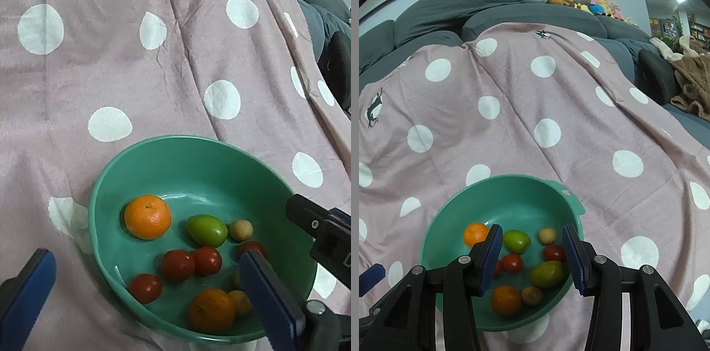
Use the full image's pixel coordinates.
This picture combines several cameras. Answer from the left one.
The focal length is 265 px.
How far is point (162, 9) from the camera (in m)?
0.394
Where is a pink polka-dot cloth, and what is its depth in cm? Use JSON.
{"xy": [21, 94], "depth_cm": 31.6}
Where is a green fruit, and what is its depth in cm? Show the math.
Location: (207, 230)
Opposite edges: (185, 228), (227, 233)
Span in the image = sqrt((227 - 185)^2 + (233 - 228)^2) = 42 px
Real span: about 4.3 cm
Distance = focal length * real span / span in the image = 265 * 4.3 / 42 = 27.1 cm
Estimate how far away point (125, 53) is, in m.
0.390
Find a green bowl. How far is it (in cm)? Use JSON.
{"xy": [150, 155], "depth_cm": 26.1}
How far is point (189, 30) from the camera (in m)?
0.399
